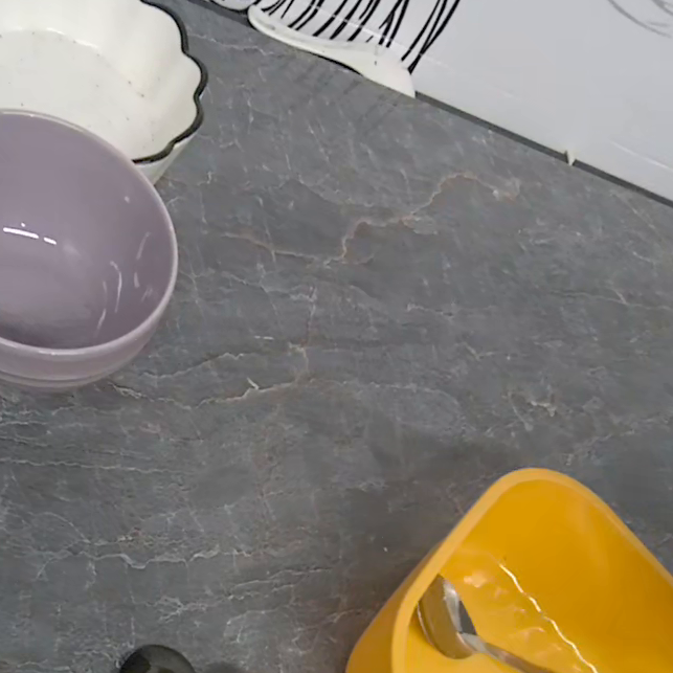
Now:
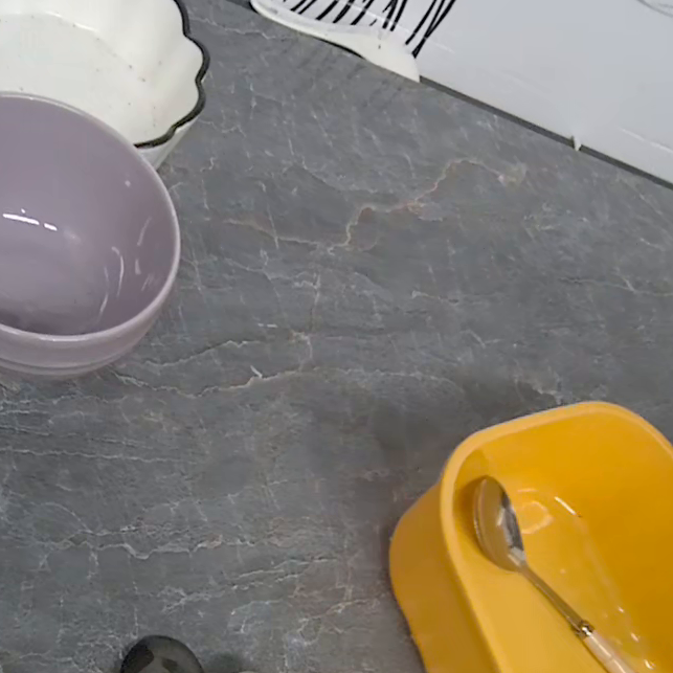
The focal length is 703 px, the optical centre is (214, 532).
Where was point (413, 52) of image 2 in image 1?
[409, 68]
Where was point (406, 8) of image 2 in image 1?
[402, 24]
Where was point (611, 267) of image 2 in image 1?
[604, 280]
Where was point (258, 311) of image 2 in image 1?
[254, 323]
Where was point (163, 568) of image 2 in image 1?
[160, 578]
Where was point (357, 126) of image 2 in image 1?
[353, 140]
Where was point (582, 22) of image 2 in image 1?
[575, 39]
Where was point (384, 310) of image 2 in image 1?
[379, 322]
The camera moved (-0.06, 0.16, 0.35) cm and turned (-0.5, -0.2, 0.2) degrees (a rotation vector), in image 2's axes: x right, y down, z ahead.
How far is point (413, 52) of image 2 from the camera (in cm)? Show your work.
Same point in image 1: (409, 68)
Lens distortion: small, but non-square pixels can throw off triangulation
Depth by eye: about 52.9 cm
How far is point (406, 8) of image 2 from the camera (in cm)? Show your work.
Same point in image 1: (402, 24)
Lens distortion: small, but non-square pixels can throw off triangulation
Depth by eye: about 50.4 cm
